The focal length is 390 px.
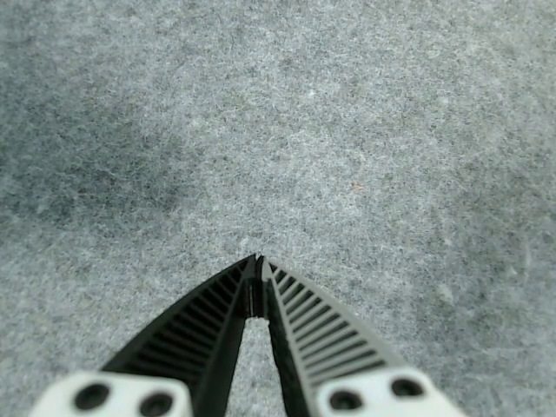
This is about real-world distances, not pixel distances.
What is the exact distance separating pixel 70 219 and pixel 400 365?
0.137 m

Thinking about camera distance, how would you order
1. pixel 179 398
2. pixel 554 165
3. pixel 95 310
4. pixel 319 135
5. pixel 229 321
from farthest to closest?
pixel 554 165 > pixel 319 135 > pixel 95 310 > pixel 229 321 > pixel 179 398

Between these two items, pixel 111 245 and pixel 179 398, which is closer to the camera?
pixel 179 398

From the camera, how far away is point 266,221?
0.567 feet

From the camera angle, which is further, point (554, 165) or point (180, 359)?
point (554, 165)

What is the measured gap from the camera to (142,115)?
169 millimetres

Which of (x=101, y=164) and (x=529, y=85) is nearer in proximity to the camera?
(x=101, y=164)

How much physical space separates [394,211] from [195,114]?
101 mm

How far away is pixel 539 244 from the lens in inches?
7.72

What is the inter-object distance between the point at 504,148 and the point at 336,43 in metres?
0.099

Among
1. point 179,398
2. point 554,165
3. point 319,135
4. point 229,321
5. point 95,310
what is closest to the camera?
point 179,398

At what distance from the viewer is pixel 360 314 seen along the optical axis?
0.176m

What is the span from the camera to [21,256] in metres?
0.155

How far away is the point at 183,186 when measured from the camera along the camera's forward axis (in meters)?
0.169

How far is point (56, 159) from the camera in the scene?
0.527 ft

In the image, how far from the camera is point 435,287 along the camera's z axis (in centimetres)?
18.3

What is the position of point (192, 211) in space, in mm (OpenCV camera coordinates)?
(-37, 1, 168)

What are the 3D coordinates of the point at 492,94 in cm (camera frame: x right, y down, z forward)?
(10.9, -5.9, 20.1)

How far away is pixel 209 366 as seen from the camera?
0.277ft

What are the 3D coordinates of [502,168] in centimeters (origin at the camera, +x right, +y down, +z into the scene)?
(11.2, -2.1, 19.7)

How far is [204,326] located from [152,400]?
0.087 ft

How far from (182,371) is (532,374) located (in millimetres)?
183

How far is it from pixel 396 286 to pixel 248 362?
7.4 cm
